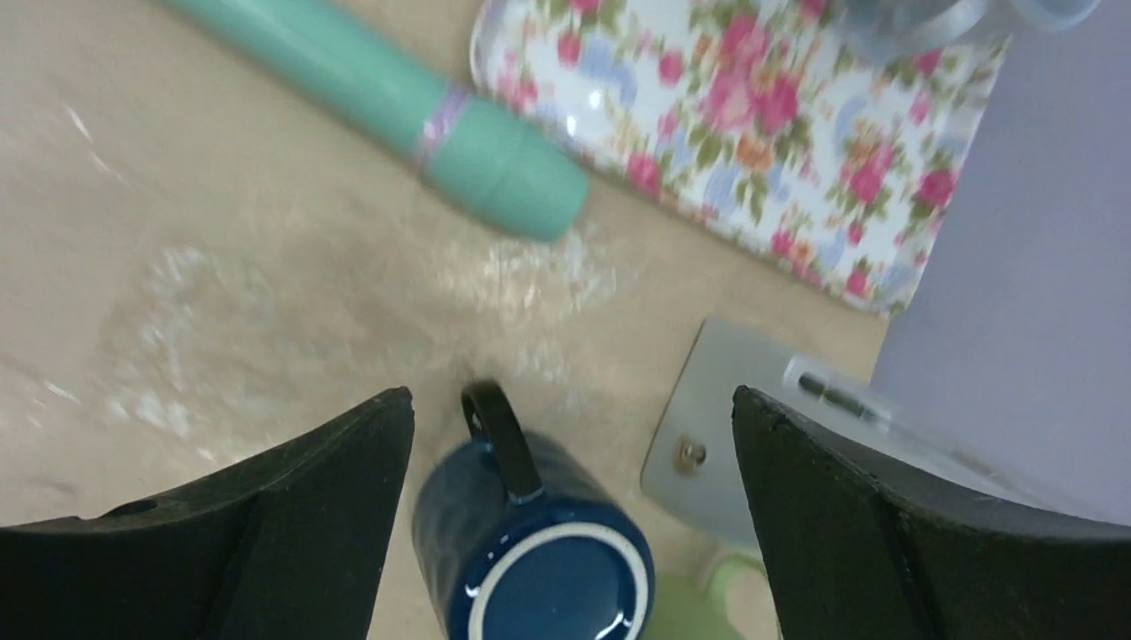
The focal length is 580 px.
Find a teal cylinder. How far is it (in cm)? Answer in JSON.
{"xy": [492, 166], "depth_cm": 22.5}
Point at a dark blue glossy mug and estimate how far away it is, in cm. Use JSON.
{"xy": [531, 547], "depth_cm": 20.3}
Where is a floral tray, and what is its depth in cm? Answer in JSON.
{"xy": [799, 146], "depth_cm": 32.4}
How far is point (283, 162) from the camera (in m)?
0.234
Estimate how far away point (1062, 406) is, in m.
0.309
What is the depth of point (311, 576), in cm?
9.1
